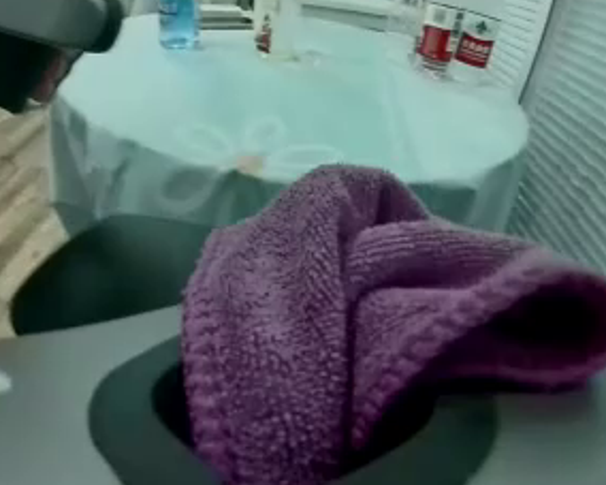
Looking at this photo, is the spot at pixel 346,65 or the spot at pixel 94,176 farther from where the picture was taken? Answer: The spot at pixel 346,65
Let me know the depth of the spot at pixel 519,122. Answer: Around 39.6 cm
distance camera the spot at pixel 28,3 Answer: Around 6.9 cm
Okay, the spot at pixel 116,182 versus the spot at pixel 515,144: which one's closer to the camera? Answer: The spot at pixel 116,182
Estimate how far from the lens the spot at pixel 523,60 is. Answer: Around 51.9 cm
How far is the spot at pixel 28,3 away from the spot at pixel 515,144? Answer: Around 45.5 cm
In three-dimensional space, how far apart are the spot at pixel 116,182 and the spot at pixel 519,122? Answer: Around 51.5 cm
